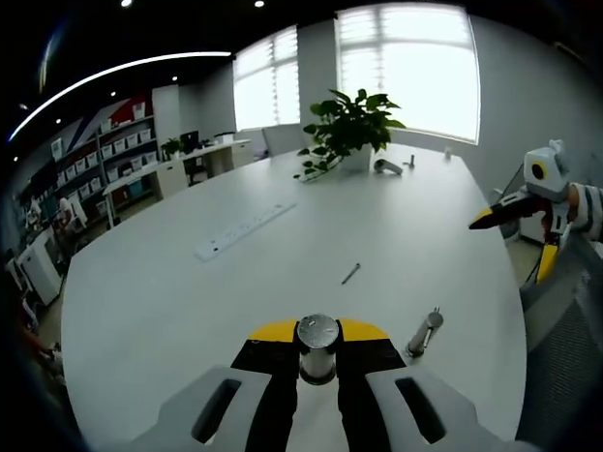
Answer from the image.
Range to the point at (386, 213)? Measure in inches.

19.0 in

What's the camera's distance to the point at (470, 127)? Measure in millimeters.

1425 mm

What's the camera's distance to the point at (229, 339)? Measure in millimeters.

222 mm

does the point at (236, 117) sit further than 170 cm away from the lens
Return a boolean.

true

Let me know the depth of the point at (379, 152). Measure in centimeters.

125.6 cm

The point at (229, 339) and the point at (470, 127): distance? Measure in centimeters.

253.8 cm

